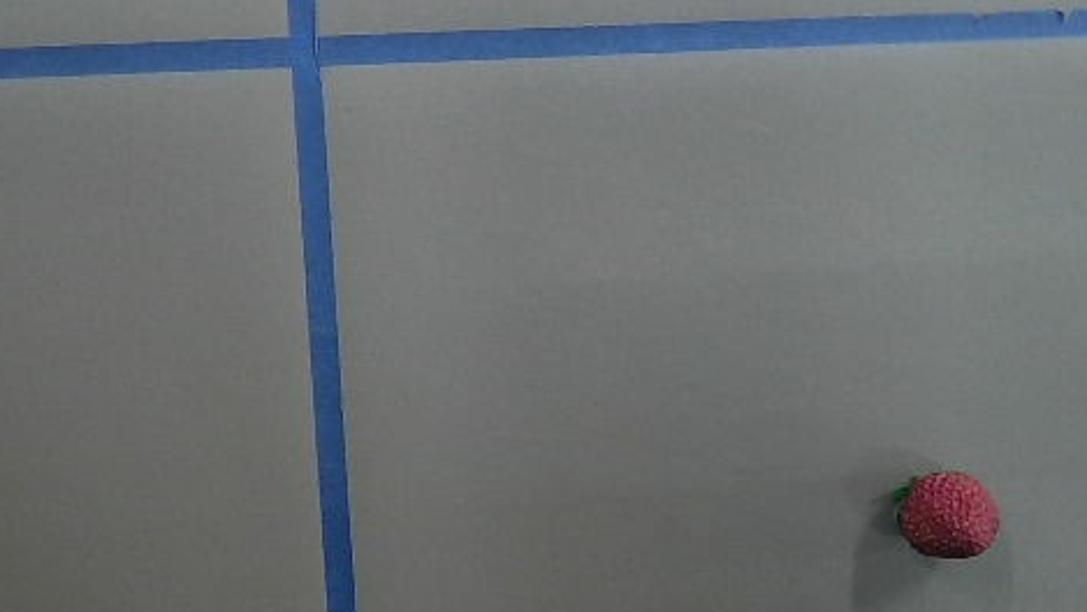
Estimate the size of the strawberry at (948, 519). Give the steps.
Real size ≈ 2.9 cm
Edge pixels: (944, 471), (952, 557)
Size in pixels = √((952 − 944)² + (557 − 471)²) = 86 px
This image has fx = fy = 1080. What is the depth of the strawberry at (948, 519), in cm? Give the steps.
Depth = focal length × real size ÷ size in pixels = 1080 × 2.9 ÷ 86 = 36.4 cm
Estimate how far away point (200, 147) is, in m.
0.357
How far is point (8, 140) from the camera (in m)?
0.353
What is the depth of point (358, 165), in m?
0.362
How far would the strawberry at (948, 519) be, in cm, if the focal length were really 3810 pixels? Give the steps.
Depth = focal length × real size ÷ size in pixels = 3810 × 2.9 ÷ 86 = 128.5 cm
